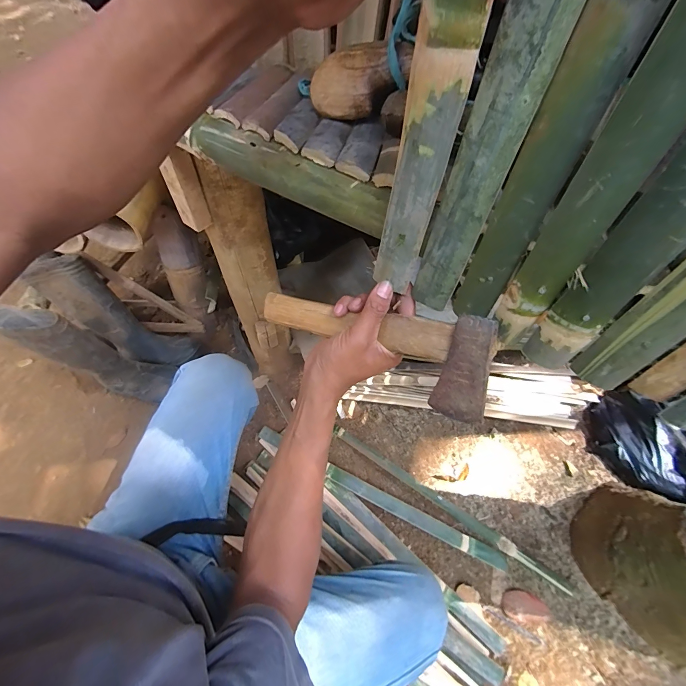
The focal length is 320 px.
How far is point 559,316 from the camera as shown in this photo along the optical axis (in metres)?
0.24

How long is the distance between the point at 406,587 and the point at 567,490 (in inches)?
21.27

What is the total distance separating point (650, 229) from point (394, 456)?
78.0 cm

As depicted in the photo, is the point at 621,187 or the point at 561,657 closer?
the point at 621,187

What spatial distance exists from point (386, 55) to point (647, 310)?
0.31 meters

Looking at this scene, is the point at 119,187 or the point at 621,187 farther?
the point at 119,187

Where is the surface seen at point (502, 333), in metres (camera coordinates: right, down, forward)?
(0.135, -0.008, 0.273)

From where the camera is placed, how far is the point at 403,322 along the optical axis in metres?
0.30

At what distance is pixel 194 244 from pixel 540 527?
1.09m

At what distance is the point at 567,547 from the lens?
2.474 feet

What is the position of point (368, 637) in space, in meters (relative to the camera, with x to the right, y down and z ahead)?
(0.036, 0.418, 0.459)

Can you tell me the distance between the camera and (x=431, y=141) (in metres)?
0.21

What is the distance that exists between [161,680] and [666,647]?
0.95 m

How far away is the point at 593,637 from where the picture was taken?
0.67 m

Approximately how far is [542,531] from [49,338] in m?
1.16

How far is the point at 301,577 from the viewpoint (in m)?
0.32

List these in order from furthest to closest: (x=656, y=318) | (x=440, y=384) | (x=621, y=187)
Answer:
(x=440, y=384) > (x=656, y=318) > (x=621, y=187)

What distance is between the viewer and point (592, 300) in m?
0.22

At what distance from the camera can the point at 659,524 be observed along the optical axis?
620 mm

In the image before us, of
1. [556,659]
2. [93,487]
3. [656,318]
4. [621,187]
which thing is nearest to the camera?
[621,187]

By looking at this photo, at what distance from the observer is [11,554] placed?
0.681 feet

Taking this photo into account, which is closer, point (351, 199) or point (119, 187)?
point (119, 187)

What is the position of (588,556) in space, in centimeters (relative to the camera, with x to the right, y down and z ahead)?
(53.9, 47.0, 71.0)
